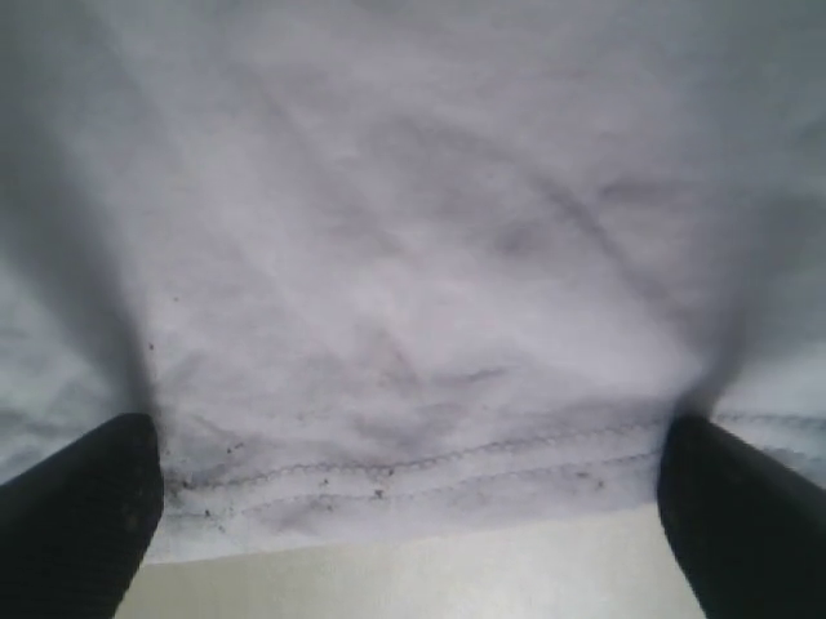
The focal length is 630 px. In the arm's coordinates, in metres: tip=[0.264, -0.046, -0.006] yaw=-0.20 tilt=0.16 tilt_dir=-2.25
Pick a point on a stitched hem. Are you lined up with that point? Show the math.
Stitched hem: at (413, 479)
Going straight down, the gripper lands at: (409, 437)
Error right in the picture ≈ 0.001 m
Error up in the picture ≈ -0.010 m
Picture right, in the arm's axes = (cos(yaw), sin(yaw)) = (cos(-0.20), sin(-0.20)) = (0.980, -0.199)
Picture up, in the arm's axes = (-sin(yaw), cos(yaw)) = (0.199, 0.980)
Move = error right × picture right + error up × picture up = 0.001 × (0.980, -0.199) + (-0.010) × (0.199, 0.980) = (-0.001, -0.010) m
Target = tip + move = (0.264, -0.046) + (-0.001, -0.010) = (0.263, -0.056) m
Distance to move = √((-0.001)² + (-0.010)²) = 0.010 m
Lined up (within 0.02 m)? 0.010 < 0.02, so yes
